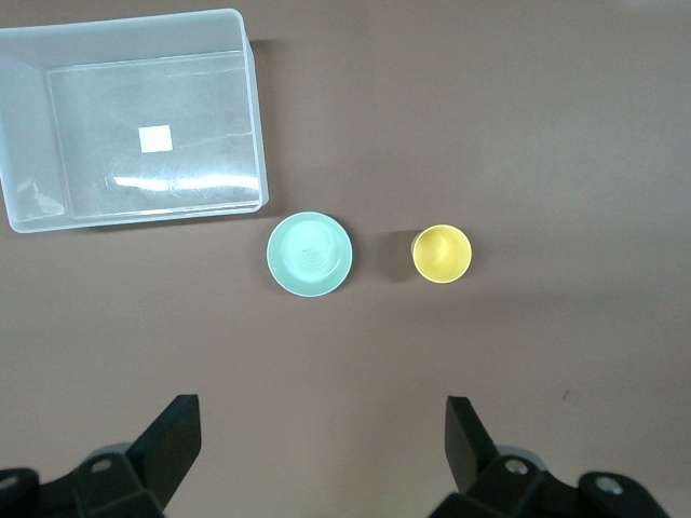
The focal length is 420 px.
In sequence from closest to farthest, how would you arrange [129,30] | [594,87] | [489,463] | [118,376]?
[489,463], [129,30], [594,87], [118,376]

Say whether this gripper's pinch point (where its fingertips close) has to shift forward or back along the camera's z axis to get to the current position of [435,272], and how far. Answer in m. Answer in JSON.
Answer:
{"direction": "forward", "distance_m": 0.415}

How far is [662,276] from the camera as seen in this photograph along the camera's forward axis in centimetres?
63.8

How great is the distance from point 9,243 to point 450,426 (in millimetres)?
726

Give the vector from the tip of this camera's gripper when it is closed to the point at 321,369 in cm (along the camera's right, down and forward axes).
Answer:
(-3.3, 10.3, 48.8)

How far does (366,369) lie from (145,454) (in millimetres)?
556

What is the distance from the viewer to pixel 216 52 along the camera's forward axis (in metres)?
0.585

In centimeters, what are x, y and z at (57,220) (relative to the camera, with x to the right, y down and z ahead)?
(-40.8, -6.0, 58.1)

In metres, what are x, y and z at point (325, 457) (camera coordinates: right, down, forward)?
(-0.038, 0.312, 0.672)

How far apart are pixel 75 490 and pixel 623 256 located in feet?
2.375

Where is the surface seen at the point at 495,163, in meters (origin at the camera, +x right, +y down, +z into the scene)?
(0.214, -0.147, 0.612)

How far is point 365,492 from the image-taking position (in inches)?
26.84

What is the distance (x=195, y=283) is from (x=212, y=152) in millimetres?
195

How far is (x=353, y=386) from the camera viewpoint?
0.657m

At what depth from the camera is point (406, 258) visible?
0.630 meters

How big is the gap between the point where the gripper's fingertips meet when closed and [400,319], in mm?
487

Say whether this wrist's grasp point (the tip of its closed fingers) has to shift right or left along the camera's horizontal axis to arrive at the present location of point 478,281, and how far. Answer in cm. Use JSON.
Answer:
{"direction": "right", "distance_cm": 20.8}

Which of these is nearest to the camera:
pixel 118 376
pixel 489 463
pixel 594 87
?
pixel 489 463

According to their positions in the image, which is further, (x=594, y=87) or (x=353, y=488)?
(x=353, y=488)

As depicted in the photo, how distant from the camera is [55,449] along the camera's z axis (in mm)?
664

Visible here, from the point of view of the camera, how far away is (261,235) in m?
0.623

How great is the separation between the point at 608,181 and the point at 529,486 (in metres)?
0.648

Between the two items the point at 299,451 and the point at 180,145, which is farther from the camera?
the point at 299,451

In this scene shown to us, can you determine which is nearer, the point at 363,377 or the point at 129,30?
the point at 129,30

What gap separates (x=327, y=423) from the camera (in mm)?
664

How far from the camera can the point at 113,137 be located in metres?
0.601

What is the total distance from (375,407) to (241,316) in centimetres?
25.4
